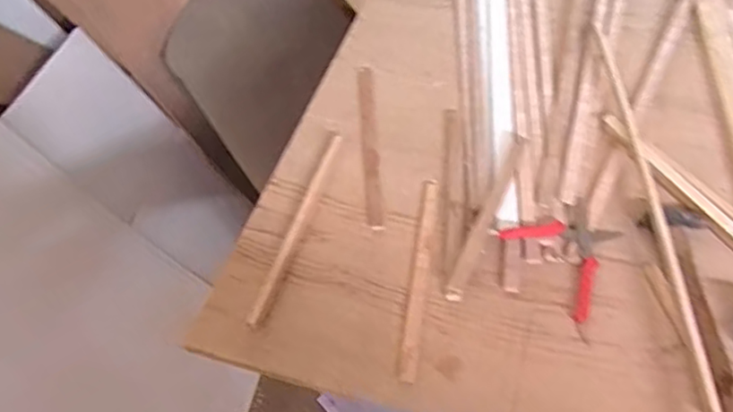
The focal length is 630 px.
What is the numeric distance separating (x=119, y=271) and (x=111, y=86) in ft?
1.98

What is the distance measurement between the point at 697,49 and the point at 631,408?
74.6cm

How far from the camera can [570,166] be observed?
1.01 meters

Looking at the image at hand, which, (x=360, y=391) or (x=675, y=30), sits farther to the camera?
(x=675, y=30)

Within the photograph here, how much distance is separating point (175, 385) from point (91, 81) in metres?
0.88

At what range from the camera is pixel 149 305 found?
4.926 feet

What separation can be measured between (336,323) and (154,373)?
82.7 cm

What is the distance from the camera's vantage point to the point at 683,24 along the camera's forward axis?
124.0cm

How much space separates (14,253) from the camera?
4.597 feet

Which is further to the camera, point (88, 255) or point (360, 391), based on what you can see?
point (88, 255)

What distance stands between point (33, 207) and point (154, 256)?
28.5 centimetres

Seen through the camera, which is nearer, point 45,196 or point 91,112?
point 45,196

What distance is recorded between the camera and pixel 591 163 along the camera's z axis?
1016 millimetres

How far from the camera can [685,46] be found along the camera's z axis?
3.928 ft

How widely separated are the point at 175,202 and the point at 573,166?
50.17 inches

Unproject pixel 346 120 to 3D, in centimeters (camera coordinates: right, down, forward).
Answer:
(-3.5, -15.0, 110.1)

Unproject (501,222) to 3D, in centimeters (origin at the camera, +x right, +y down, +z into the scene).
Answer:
(19.8, 2.4, 92.3)

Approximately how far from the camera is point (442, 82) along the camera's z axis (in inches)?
46.66

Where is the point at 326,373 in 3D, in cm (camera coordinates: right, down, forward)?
(-5.2, 21.9, 82.4)

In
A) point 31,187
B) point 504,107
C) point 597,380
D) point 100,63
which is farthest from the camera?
point 100,63

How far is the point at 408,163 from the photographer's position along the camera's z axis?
1049 mm

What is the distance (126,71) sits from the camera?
178.3 centimetres

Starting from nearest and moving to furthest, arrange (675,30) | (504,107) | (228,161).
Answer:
1. (504,107)
2. (675,30)
3. (228,161)
